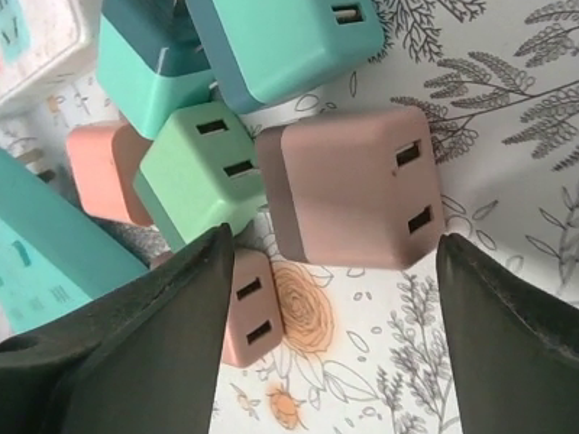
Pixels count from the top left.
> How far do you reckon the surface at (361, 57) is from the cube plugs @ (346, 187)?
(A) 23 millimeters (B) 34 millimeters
(B) 34 millimeters
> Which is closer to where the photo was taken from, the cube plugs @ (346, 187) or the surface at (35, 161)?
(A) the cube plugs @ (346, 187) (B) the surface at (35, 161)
(A) the cube plugs @ (346, 187)
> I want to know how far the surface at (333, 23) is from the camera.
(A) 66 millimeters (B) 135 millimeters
(B) 135 millimeters
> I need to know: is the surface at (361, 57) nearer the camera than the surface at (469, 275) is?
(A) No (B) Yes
(A) No
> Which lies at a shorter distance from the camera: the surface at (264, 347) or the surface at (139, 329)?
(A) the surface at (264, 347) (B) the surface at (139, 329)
(B) the surface at (139, 329)
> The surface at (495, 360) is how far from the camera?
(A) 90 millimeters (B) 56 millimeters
(A) 90 millimeters
